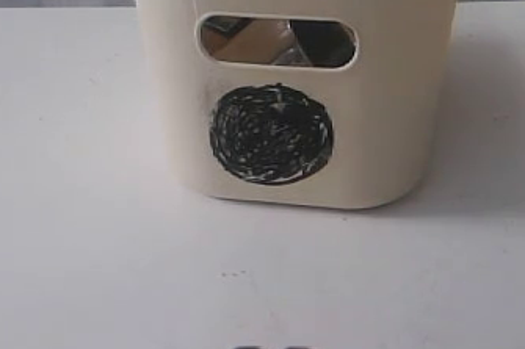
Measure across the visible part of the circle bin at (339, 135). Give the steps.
Actual size ≈ 15.4 cm
Edges: (143, 32), (448, 32)
Size in pixels = 448 - 143 = 305 px
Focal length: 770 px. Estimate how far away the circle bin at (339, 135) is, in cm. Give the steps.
Depth = focal length * actual size / size in pixels = 770 * 15.4 / 305 = 38.9 cm
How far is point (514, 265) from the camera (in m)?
0.398
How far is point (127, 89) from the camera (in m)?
0.575
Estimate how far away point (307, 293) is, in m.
0.382
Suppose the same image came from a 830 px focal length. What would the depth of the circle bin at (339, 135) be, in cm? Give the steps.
Depth = focal length * actual size / size in pixels = 830 * 15.4 / 305 = 41.9 cm
